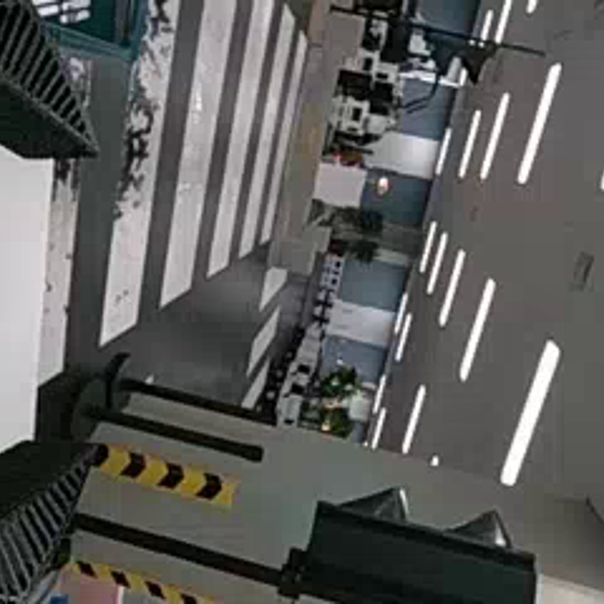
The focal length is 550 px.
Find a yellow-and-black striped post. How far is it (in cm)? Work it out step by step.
Pixel: (129, 466)
Edge pixels: (106, 459), (232, 495)
Size in the image = √((232 - 106)² + (495 - 459)²) = 131 px
Actual size ≈ 62.6 cm
Distance = focal length · actual size / size in the image = 550 · 62.6 / 131 = 262.8 cm
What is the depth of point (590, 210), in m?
4.044
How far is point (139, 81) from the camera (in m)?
2.397
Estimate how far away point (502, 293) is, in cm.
587.5
